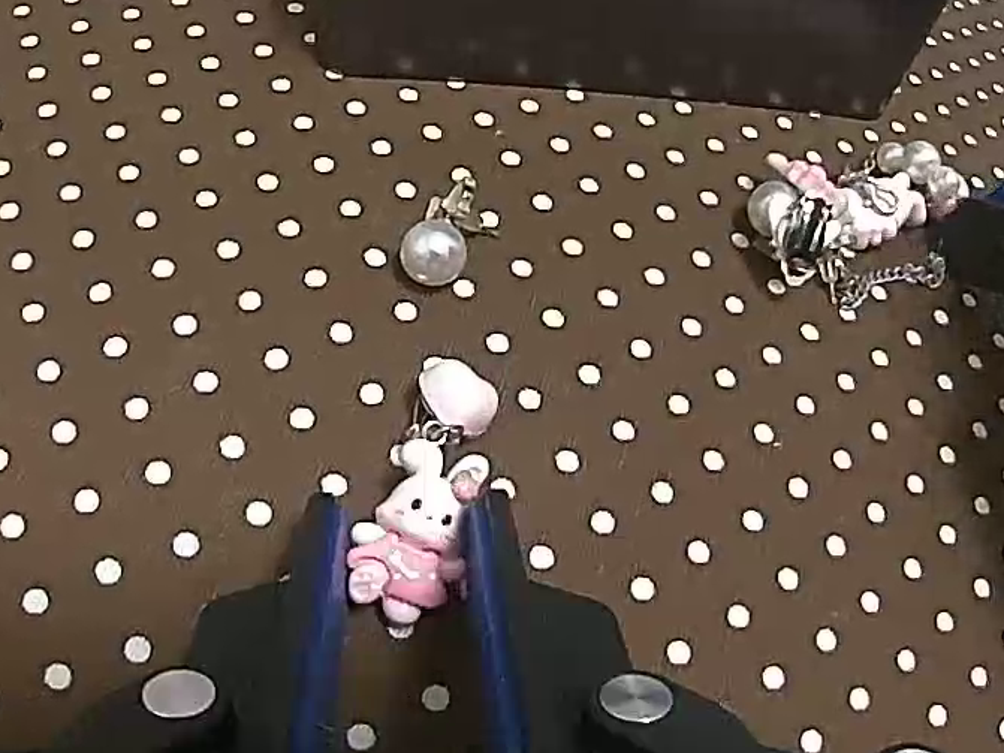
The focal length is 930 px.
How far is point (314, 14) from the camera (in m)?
0.203
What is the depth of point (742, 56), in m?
0.193
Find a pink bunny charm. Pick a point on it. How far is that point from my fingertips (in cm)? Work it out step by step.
Where the fingertips would meet: at (413, 532), depth ≈ 13.1 cm
Pink bunny charm: at (406, 559), depth ≈ 12.5 cm
Ahead = object depth - fingertip depth = 12.5 - 13.1 = -0.6 cm
Right of the fingertips ≈ -0.1 cm
Down from the fingertips ≈ 0.3 cm
Distance = √(ahead² + right² + down²) = √((-0.6)² + (-0.1)² + 0.3²) = 0.7 cm
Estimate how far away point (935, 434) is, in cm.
15.7
